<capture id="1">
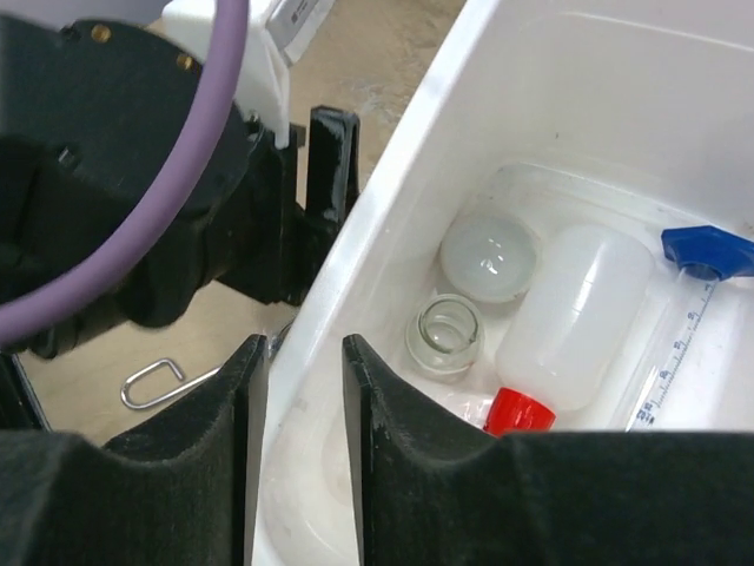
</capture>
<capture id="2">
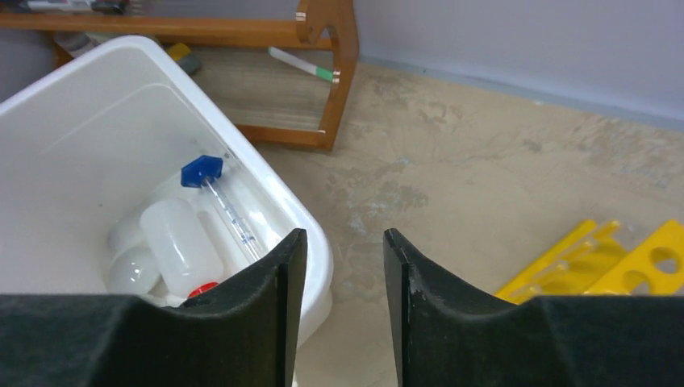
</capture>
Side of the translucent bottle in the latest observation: left.
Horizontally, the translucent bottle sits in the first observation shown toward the right.
